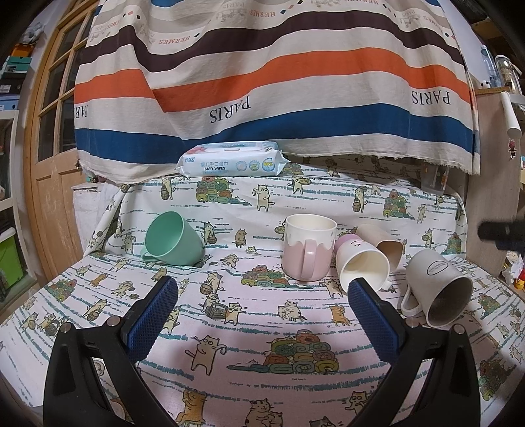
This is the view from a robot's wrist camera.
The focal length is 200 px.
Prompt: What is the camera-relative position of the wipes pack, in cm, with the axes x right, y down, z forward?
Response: [-0.3, -11.6, 36.9]

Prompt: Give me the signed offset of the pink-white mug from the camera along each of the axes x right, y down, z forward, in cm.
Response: [6.8, 2.2, 28.5]

